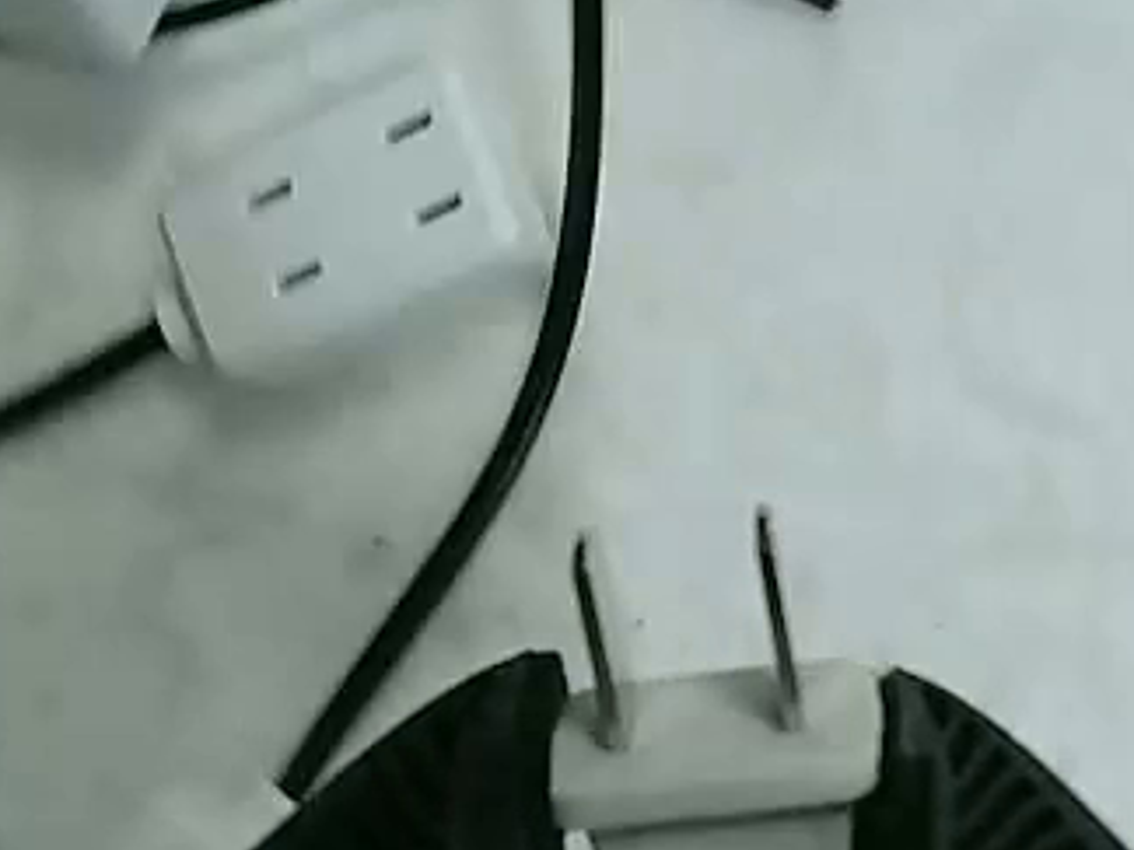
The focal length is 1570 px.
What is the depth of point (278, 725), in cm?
23.4
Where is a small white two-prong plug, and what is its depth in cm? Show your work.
Location: (708, 785)
Opposite edges: (558, 806), (847, 838)
Apparent size = sqrt((847 - 558)**2 + (838 - 806)**2) = 291 px
Physical size ~ 2.3 cm
Distance = focal length * physical size / apparent size = 1570 * 2.3 / 291 = 12.4 cm
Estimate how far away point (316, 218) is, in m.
0.22
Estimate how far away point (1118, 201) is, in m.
0.22
